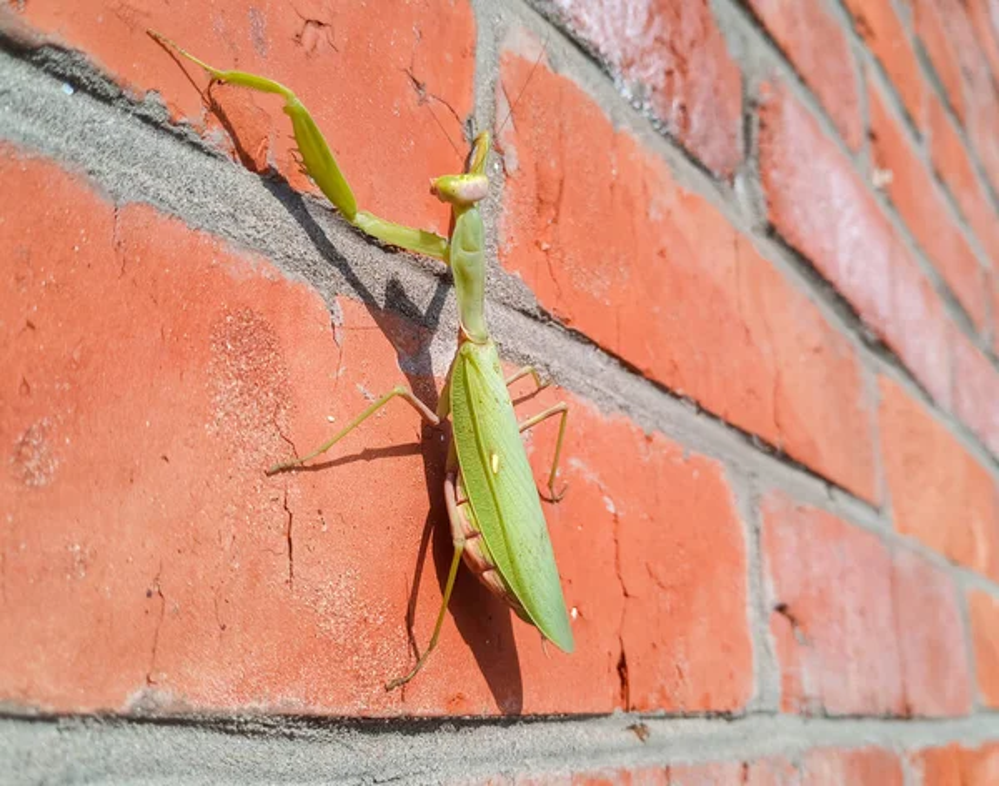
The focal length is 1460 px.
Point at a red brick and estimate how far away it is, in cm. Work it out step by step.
Pixel: (673, 282)
Endpoints: (503, 82), (873, 478)
Apparent size = √((873 − 503)² + (478 − 82)²) = 542 px
Actual size ≈ 18.0 cm
Depth = focal length × actual size / apparent size = 1460 × 18.0 / 542 = 48.5 cm
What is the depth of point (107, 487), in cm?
30.3
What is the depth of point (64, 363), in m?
0.300
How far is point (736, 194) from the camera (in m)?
0.535
